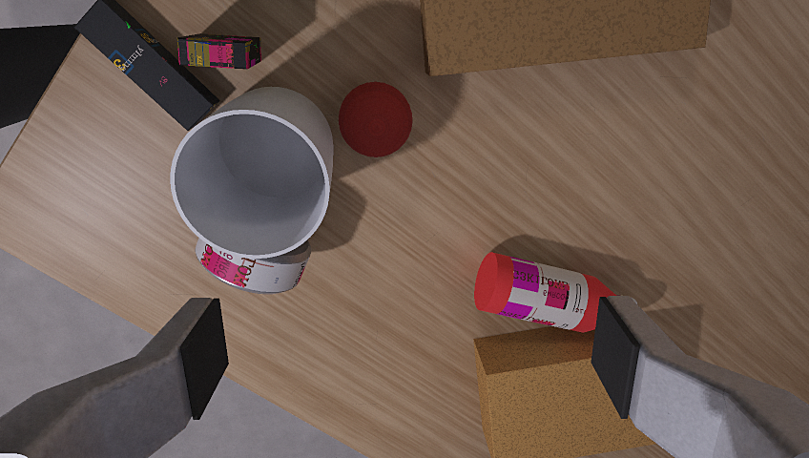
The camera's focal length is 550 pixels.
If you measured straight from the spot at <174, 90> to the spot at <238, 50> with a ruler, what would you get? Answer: 7.5 cm
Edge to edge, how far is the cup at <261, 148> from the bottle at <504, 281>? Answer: 15.8 cm
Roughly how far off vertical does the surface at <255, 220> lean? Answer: 1 deg
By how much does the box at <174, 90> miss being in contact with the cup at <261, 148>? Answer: 0.7 cm
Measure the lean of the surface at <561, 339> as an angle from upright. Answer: 0 deg
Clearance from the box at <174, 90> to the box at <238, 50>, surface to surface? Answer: 1.5 cm
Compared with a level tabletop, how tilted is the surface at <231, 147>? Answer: 0 deg
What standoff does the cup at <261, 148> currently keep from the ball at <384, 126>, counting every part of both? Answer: 0.9 cm
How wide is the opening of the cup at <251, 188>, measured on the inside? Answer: 9.2 cm
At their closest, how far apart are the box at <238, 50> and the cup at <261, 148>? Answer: 1.8 cm
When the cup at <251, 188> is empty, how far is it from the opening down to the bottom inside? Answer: 11.2 cm
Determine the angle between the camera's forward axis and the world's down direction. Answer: 23 deg
